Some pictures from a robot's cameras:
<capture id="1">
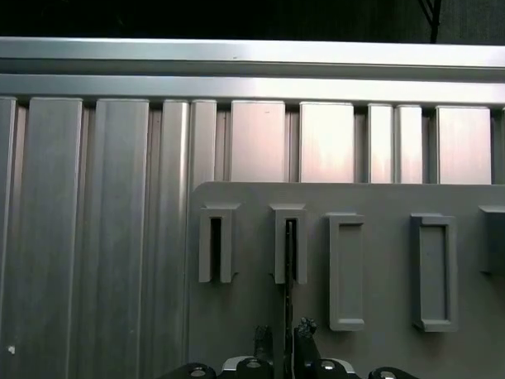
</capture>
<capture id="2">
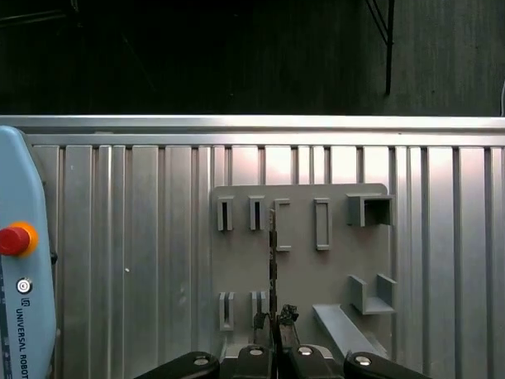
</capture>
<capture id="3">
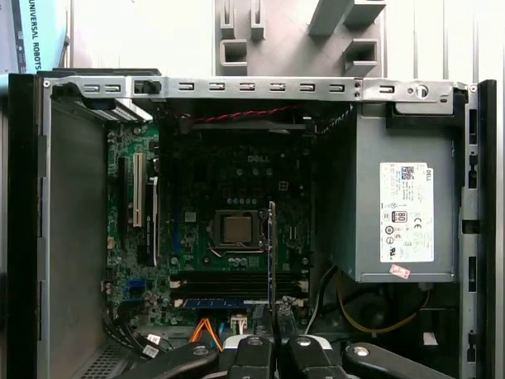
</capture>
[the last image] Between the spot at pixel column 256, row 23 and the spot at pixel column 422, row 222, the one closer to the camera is the spot at pixel column 422, row 222.
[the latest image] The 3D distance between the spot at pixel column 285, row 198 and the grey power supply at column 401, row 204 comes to 15.9 centimetres.
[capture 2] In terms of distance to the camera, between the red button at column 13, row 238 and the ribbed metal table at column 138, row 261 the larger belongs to the ribbed metal table.
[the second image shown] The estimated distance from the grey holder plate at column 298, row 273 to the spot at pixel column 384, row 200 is 12.7 centimetres.
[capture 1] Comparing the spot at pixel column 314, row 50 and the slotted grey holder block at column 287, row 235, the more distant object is the spot at pixel column 314, row 50.
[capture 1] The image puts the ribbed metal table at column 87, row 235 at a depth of 18.4 centimetres.
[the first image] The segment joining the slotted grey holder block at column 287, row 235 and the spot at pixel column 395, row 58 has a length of 12.2 centimetres.
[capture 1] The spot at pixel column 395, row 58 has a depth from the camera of 18.9 centimetres.
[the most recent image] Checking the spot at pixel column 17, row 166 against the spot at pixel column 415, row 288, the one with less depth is the spot at pixel column 17, row 166.
